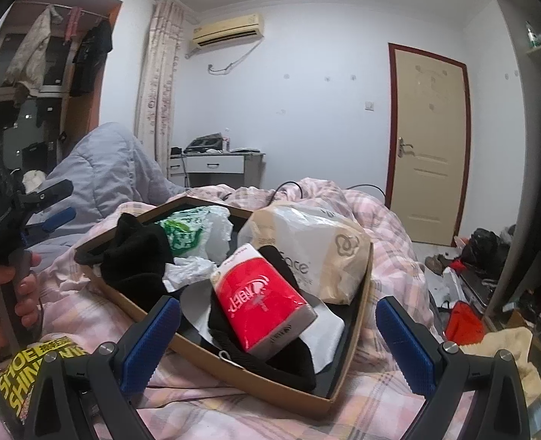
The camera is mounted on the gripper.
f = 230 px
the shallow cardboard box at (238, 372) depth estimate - 12 cm
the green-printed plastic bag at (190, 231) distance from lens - 25 cm
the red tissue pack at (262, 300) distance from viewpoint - 15 cm
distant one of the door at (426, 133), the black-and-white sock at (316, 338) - the door
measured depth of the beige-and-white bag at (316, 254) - 23 cm
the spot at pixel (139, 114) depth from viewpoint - 167 cm
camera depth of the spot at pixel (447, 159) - 177 cm
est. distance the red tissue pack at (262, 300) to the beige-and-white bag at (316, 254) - 9 cm
